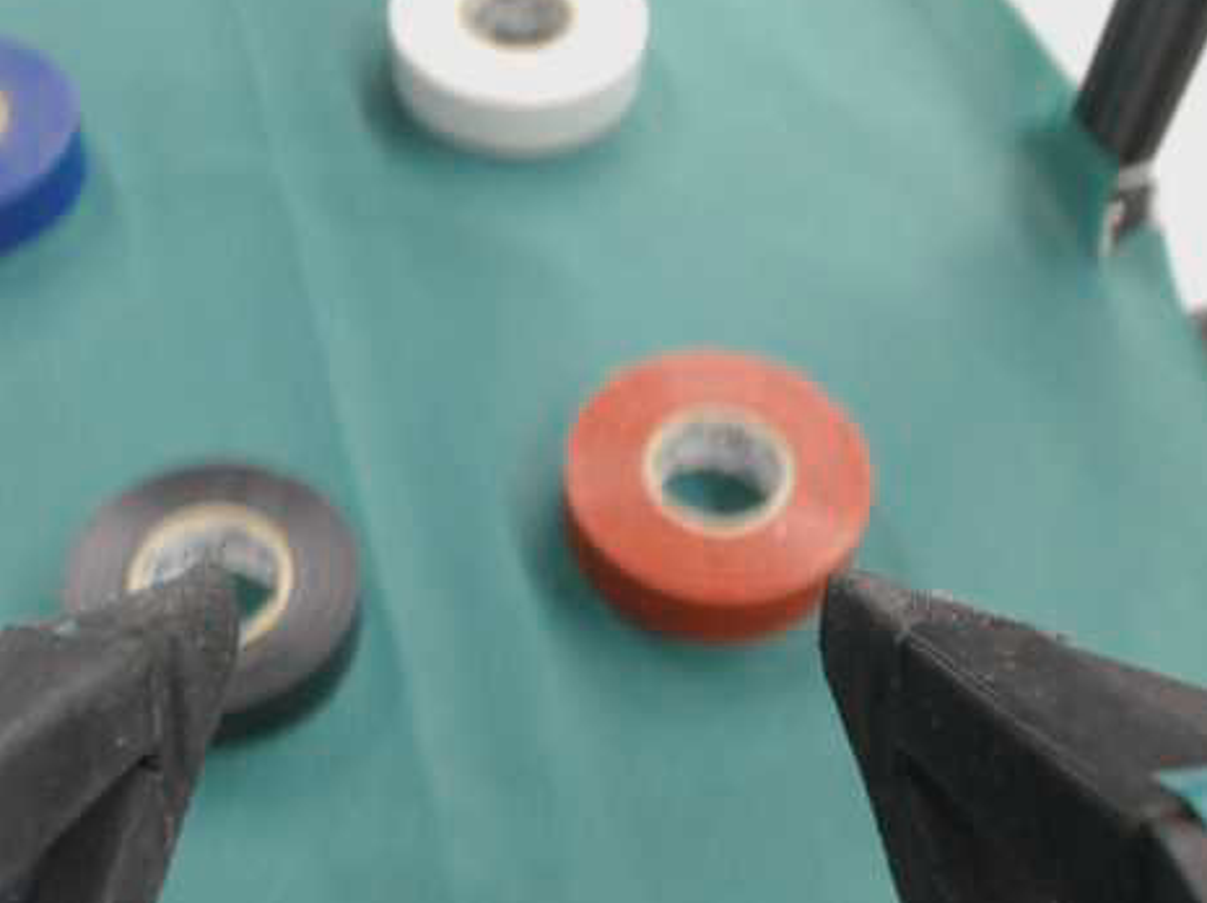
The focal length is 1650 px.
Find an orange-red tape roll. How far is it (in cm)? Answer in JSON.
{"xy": [689, 572], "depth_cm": 38.0}
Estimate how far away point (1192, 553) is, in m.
0.41
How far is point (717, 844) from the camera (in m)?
0.36
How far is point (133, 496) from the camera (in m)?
0.39
